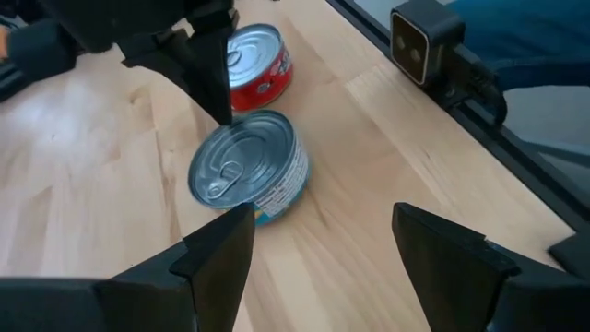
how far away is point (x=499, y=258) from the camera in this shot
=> The camera is 65 mm from point (x=499, y=258).
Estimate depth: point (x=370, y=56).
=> 267 mm from the camera.
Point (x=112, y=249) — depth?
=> About 259 mm from the camera.
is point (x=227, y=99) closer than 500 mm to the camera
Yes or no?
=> yes
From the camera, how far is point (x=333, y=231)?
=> Depth: 199 mm.
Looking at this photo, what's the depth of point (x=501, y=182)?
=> Estimated at 178 mm.
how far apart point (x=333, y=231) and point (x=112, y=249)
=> That's roughly 197 mm.
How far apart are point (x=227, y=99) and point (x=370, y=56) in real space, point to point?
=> Around 135 mm.
